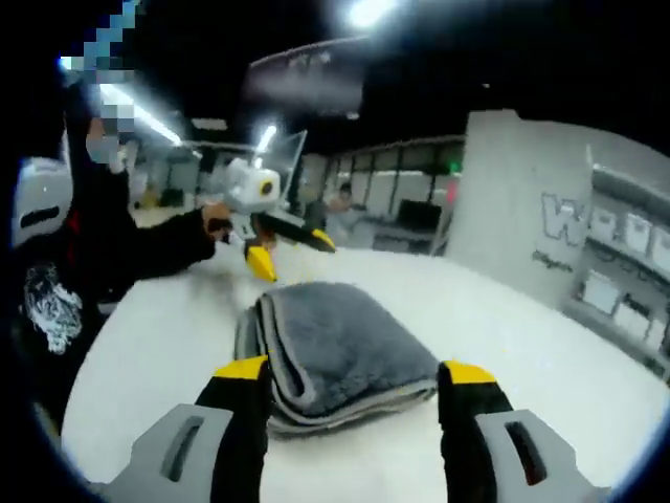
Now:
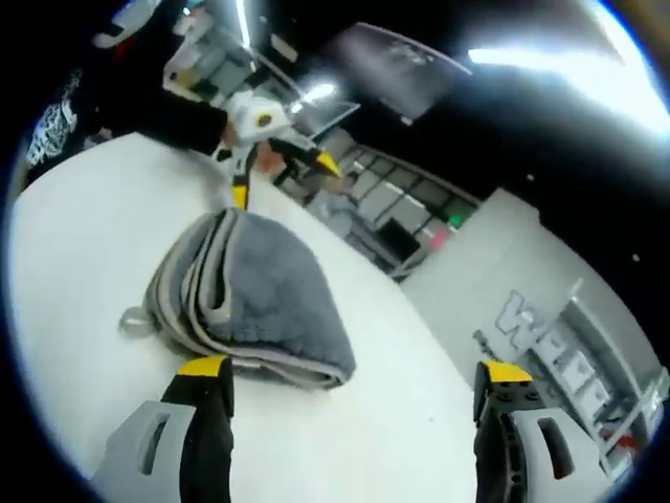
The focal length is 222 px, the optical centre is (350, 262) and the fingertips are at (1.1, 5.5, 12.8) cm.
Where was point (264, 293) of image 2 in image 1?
[334, 355]
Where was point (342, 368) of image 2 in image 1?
[431, 376]
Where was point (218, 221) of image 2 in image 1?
[259, 313]
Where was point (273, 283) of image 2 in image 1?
[336, 340]
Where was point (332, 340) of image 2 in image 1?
[412, 357]
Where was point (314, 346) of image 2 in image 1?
[398, 373]
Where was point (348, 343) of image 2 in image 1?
[427, 351]
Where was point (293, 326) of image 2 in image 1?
[373, 366]
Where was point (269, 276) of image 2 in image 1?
[329, 335]
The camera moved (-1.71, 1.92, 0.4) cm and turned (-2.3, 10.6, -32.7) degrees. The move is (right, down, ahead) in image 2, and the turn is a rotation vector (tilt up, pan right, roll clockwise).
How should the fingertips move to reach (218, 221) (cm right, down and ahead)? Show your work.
Match in image 1: (259, 313)
Lens distortion: too large to triangulate
Depth by eye ≈ 21.1 cm
Right of the camera ≈ -14.6 cm
Down from the camera ≈ -4.5 cm
Offset = (right, down, depth) - fingertips = (-14.6, -4.5, 21.1) - (1.1, 5.5, 12.8) = (-15.7, -10.0, 8.3) cm
Would closing now pinch that exact spot? no
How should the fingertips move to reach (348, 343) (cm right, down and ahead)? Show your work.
Match in image 1: (427, 351)
Lens distortion: too large to triangulate
Depth by eye ≈ 20.8 cm
Right of the camera ≈ -0.2 cm
Down from the camera ≈ 7.9 cm
Offset = (right, down, depth) - fingertips = (-0.2, 7.9, 20.8) - (1.1, 5.5, 12.8) = (-1.3, 2.4, 8.0) cm
Would closing now pinch that exact spot? no
